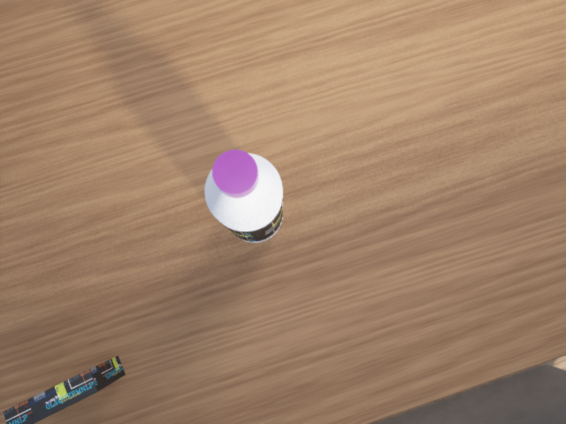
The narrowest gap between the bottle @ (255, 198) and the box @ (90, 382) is 0.174 m.
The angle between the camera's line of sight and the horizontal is 80 deg.
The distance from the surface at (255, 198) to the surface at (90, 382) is 0.227 m.
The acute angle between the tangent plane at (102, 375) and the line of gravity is 0 deg.
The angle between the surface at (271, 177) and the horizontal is 63 deg.
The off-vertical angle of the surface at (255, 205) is 27 deg.
